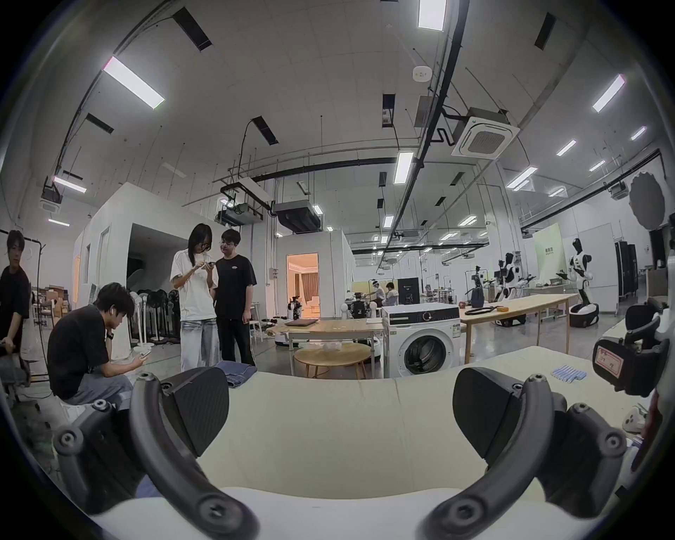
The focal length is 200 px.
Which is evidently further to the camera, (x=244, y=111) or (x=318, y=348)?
(x=244, y=111)

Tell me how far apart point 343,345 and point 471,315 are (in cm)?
135.5

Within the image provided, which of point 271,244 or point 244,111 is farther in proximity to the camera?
point 271,244

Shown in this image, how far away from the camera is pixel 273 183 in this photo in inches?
241.35

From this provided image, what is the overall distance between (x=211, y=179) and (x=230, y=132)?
2.688 metres

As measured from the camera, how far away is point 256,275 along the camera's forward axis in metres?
6.128

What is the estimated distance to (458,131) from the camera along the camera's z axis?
7.989ft

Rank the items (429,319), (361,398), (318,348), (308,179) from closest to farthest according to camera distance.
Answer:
(361,398) < (429,319) < (318,348) < (308,179)

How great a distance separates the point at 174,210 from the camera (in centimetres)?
356.5

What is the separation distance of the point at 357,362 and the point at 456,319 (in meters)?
0.897

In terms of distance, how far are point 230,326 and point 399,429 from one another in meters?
1.936

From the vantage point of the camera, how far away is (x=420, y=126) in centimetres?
432.3

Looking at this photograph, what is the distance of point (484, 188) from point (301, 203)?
21.040 ft

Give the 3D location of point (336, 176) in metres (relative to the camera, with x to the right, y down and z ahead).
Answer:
(-0.035, -3.615, 7.133)

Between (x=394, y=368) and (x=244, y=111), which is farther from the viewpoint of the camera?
(x=244, y=111)

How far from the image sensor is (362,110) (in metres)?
3.949

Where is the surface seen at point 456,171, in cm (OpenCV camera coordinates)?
(469.1, -392.2, 638.5)

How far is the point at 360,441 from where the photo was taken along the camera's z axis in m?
0.454

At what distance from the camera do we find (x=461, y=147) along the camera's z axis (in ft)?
8.650

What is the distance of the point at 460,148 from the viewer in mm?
2661

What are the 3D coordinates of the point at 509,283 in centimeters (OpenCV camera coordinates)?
(373.5, 27.0, 330.2)

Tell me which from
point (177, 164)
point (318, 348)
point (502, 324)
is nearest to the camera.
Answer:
point (318, 348)

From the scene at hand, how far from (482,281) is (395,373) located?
6249 millimetres
